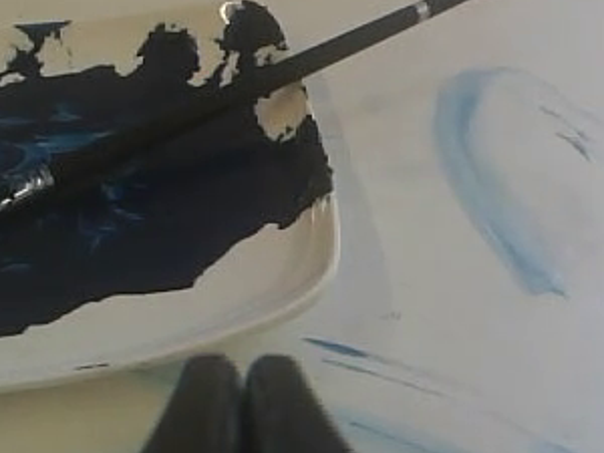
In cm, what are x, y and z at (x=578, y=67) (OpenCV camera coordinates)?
(13.1, -7.6, 48.1)

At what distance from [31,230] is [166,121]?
0.08m

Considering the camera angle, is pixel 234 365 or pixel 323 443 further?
pixel 234 365

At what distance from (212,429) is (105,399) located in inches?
9.07

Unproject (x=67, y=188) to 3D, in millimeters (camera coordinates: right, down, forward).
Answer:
(-95, -15, 396)

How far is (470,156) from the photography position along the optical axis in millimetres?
427

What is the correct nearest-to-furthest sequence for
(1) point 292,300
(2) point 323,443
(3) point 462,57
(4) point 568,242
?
(2) point 323,443, (1) point 292,300, (4) point 568,242, (3) point 462,57

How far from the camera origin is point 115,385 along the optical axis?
1.073 ft

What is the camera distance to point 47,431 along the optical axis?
1.026ft

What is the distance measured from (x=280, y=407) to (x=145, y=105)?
36.1cm

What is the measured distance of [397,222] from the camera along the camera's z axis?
393mm

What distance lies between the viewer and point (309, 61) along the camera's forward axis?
43.4 cm

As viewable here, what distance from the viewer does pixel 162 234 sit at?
0.38 meters

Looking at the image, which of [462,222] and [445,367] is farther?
[462,222]

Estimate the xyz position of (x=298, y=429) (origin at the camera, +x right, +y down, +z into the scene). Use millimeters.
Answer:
(0, 20, 102)

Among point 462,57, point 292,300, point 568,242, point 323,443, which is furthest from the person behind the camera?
point 462,57

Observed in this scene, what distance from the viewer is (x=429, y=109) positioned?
0.46 metres

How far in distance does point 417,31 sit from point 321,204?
0.568 feet

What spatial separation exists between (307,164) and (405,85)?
0.314ft

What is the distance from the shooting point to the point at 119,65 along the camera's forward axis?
0.48m

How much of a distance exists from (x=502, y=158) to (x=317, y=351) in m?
0.14

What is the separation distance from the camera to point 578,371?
0.33 m

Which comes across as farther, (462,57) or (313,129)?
(462,57)
